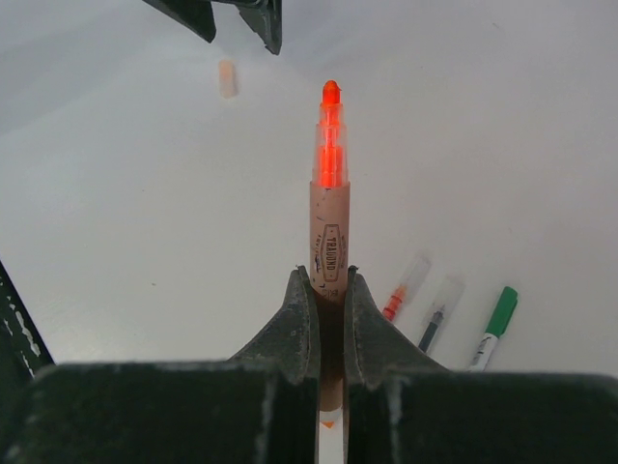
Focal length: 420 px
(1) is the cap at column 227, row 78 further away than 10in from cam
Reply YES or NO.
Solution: YES
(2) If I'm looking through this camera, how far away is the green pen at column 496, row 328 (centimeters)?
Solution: 30
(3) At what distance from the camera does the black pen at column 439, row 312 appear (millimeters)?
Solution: 312
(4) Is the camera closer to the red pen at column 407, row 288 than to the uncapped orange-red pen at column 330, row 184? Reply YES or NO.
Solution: NO
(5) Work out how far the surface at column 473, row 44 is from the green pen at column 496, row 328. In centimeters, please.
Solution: 31
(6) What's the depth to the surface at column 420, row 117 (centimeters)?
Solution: 39
